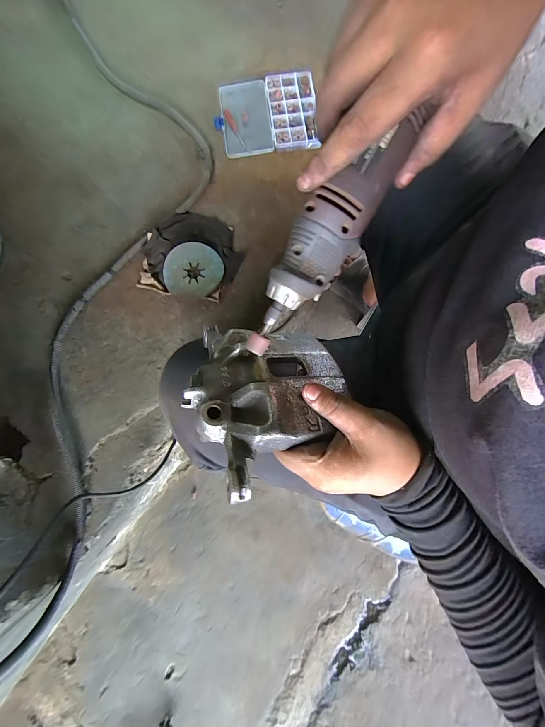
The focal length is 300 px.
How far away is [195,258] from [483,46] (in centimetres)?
48.5

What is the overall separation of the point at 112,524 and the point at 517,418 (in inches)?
22.84

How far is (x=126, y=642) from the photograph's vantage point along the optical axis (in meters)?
0.64

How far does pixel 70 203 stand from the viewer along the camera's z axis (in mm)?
586

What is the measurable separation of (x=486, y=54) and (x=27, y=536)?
713 millimetres

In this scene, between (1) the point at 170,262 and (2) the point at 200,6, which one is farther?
(2) the point at 200,6

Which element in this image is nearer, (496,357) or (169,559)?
(496,357)

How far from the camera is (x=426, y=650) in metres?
0.65

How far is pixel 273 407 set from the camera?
21.6cm

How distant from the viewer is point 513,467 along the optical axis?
0.13 m

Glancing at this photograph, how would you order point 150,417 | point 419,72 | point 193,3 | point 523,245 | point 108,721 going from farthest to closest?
point 193,3 → point 108,721 → point 150,417 → point 523,245 → point 419,72

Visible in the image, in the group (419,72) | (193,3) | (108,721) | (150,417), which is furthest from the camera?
(193,3)

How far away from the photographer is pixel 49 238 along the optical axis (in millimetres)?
578

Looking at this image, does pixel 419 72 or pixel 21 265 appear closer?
pixel 419 72

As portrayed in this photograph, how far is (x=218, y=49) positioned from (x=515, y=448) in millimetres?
910

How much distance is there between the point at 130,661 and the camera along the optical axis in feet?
2.06

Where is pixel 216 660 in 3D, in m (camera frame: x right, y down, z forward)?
(-0.118, 0.629, 0.636)

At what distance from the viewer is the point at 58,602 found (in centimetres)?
43.8

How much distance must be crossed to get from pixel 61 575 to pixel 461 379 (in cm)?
58.6

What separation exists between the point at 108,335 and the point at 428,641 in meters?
0.92

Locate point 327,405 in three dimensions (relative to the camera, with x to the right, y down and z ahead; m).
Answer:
(0.040, 0.031, 0.216)

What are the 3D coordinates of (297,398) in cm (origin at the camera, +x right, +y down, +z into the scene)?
(1.9, 2.7, 22.9)

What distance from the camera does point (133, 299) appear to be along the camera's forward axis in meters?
0.56
